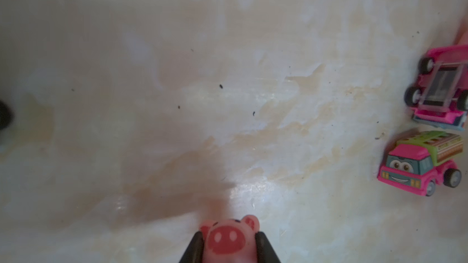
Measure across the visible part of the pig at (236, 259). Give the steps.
Real span ~ 2.2 cm
Edge pixels: (202, 259), (256, 259)
Apparent span = 256 - 202 = 54 px
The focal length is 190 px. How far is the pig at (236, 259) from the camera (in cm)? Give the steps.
Depth = focal length * real span / apparent span = 190 * 2.2 / 54 = 7.7 cm
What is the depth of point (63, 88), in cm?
8.1
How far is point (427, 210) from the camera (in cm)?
18.6
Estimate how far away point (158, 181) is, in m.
0.102
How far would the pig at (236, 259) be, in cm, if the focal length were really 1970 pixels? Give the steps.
Depth = focal length * real span / apparent span = 1970 * 2.2 / 54 = 80.3 cm
